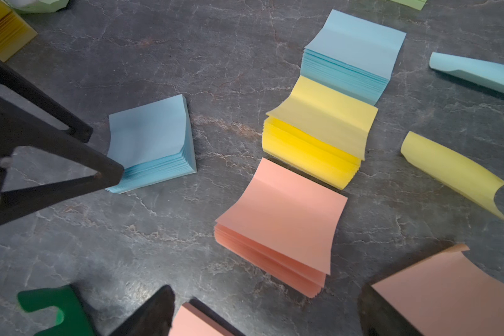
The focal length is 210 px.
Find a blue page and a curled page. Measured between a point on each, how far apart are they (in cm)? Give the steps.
Blue page: at (364, 44), depth ≈ 19.8 cm
Curled page: at (499, 77), depth ≈ 18.5 cm
Difference in the image plane ≈ 11.9 cm
Depth difference = 19.8 − 18.5 = 1.3 cm
Total distance = √(difference in the image plane² + depth difference²) = √(11.9² + 1.3²) = 12.0 cm
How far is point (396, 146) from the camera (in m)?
0.184
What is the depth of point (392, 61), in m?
0.189
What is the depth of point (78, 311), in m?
0.165
